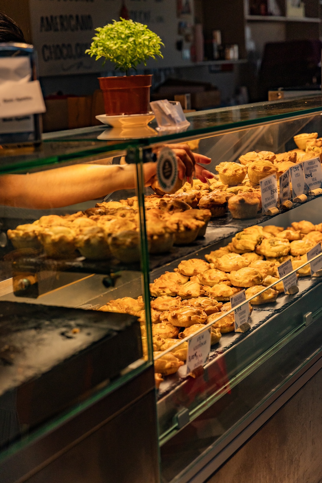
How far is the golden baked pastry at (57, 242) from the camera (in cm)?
102.2
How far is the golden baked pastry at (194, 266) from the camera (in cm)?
201.4
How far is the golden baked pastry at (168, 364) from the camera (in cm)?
134.9
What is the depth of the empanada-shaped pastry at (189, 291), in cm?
185.4
